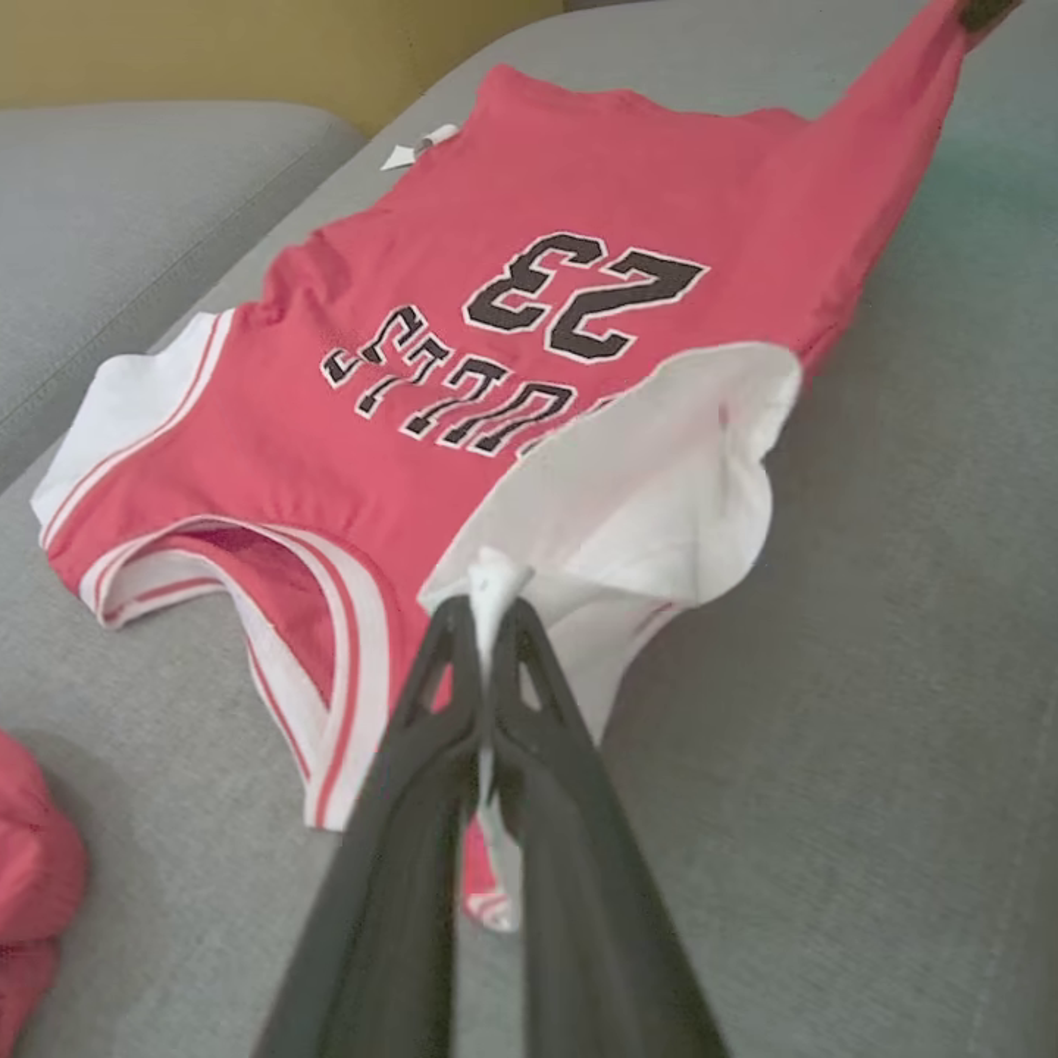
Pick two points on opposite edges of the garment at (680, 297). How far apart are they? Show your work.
Physical span ≈ 33.9 cm
Opposite edges: (244, 628), (953, 91)
Apparent span = √((953 - 244)² + (628 - 91)²) = 889 px
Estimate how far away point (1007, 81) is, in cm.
39.3
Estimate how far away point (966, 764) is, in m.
0.206
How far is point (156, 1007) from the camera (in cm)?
20.1
